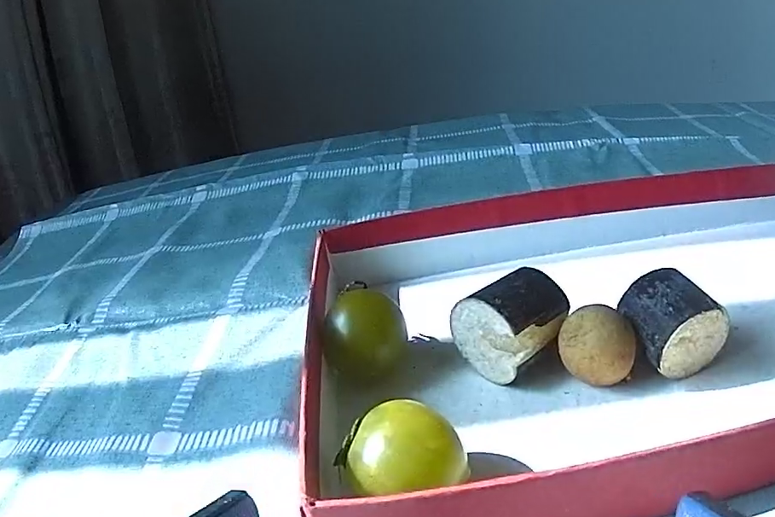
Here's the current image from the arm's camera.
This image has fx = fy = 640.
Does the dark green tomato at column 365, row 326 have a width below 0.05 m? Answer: Yes
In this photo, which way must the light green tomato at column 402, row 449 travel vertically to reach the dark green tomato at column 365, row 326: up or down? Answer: Up
